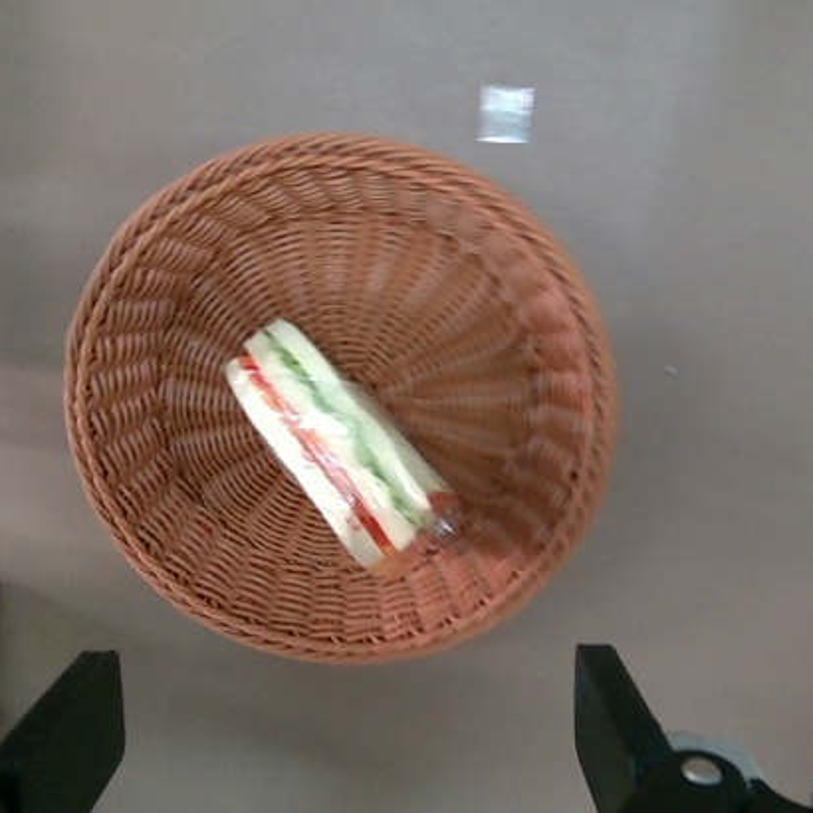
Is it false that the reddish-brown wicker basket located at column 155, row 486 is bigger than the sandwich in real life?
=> no
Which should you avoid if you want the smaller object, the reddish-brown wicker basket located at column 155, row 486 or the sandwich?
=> the reddish-brown wicker basket
